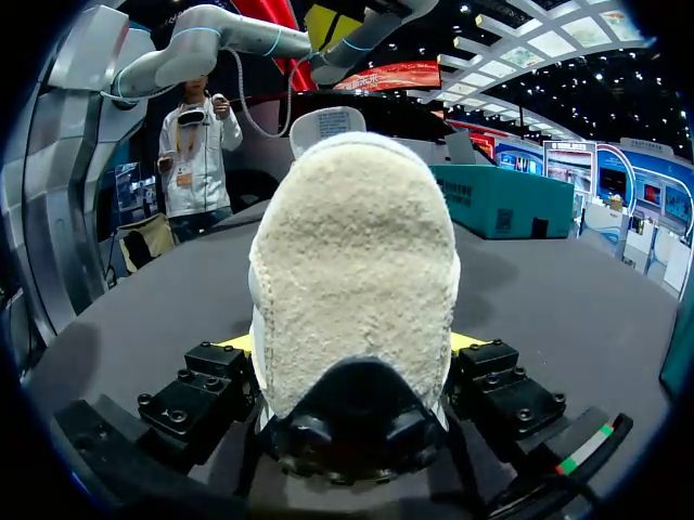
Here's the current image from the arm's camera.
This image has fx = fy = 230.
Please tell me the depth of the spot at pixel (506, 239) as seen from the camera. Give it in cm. The estimated depth of the spot at pixel (506, 239) from the camera is 39 cm.
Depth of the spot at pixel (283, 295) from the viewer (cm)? From the viewpoint of this photo, the spot at pixel (283, 295) is 6 cm away.
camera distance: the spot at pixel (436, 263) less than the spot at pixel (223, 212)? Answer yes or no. Yes
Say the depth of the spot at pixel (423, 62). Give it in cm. The camera is separated from the spot at pixel (423, 62) by 420 cm.
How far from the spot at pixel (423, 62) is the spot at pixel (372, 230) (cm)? Taking depth into account, the spot at pixel (372, 230) and the spot at pixel (423, 62) are 656 cm apart.
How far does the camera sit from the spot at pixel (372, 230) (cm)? The camera depth at the spot at pixel (372, 230) is 6 cm.
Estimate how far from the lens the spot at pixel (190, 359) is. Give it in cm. The camera sees the spot at pixel (190, 359) at a depth of 6 cm.
